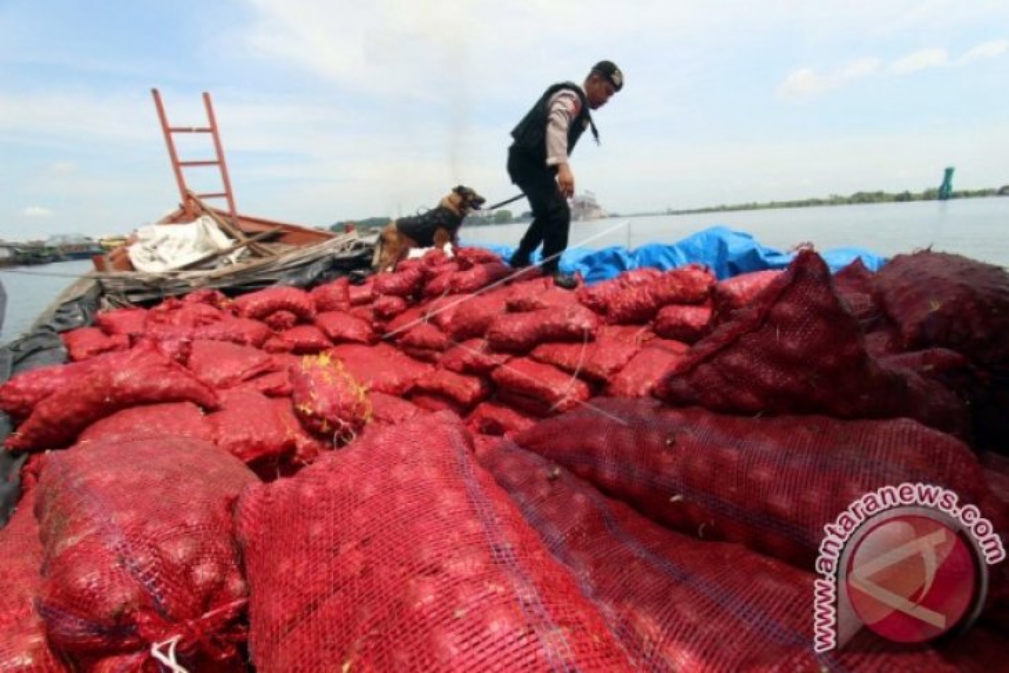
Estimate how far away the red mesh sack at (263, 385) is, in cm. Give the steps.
Edge pixels: (242, 385), (290, 381)
True size ~ 32.3 cm
Size in pixels = sqrt((290 - 242)**2 + (385 - 381)**2) = 48 px
Focal length ~ 470 px
Depth = focal length * true size / size in pixels = 470 * 32.3 / 48 = 316.3 cm
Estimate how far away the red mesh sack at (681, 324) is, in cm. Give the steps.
Edge pixels: (651, 322), (709, 324)
True size ~ 38.6 cm
Size in pixels = sqrt((709 - 651)**2 + (324 - 322)**2) = 58 px
Depth = focal length * true size / size in pixels = 470 * 38.6 / 58 = 312.8 cm
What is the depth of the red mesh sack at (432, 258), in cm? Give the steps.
Edge pixels: (416, 258), (448, 261)
True size ~ 35.2 cm
Size in pixels = sqrt((448 - 416)**2 + (261 - 258)**2) = 32 px
Depth = focal length * true size / size in pixels = 470 * 35.2 / 32 = 517.0 cm
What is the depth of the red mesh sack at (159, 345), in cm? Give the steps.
Edge pixels: (134, 338), (189, 357)
True size ~ 37.7 cm
Size in pixels = sqrt((189 - 134)**2 + (357 - 338)**2) = 58 px
Depth = focal length * true size / size in pixels = 470 * 37.7 / 58 = 305.5 cm
